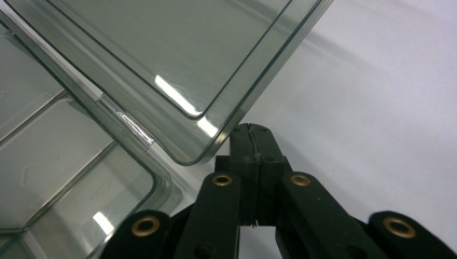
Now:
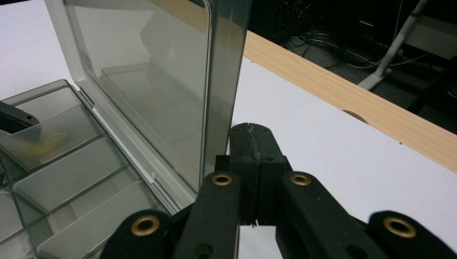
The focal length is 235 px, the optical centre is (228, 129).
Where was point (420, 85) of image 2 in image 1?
out of view
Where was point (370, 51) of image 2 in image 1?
out of view
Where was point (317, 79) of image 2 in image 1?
out of view
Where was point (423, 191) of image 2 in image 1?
out of view
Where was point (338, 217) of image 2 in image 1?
on the gripper
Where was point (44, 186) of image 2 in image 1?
out of view
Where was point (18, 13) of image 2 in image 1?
out of view
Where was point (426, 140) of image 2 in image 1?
out of view
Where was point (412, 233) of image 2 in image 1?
on the gripper
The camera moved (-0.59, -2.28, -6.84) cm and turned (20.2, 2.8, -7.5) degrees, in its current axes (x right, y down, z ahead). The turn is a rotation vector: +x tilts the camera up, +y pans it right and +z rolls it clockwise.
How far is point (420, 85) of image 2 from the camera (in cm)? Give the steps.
Same point in image 1: out of view, so can't triangulate
Estimated depth ≈ 144.8 cm
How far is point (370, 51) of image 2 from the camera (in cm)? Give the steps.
Same point in image 1: out of view, so can't triangulate
Estimated depth ≈ 167.2 cm
